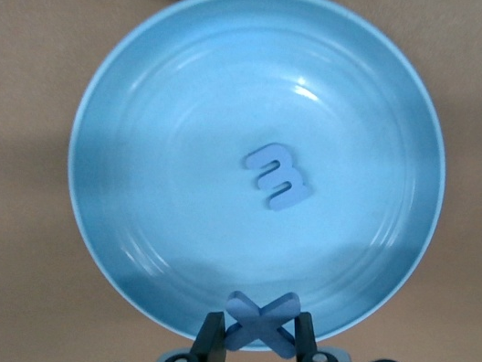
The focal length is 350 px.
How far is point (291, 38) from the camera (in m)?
0.182
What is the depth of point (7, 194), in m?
0.210
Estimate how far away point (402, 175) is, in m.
0.205
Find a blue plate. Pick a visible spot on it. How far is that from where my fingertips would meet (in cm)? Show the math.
Where the fingertips would meet: pixel (258, 329), depth ≈ 16.4 cm
Blue plate: pixel (116, 116), depth ≈ 18.5 cm
Ahead = object depth - fingertip depth = 18.5 - 16.4 = 2.1 cm
Right of the fingertips ≈ -7.7 cm
Down from the fingertips ≈ -10.4 cm
Straight-line distance = √(ahead² + right² + down²) = √(2.1² + (-7.7)² + (-10.4)²) = 13.1 cm
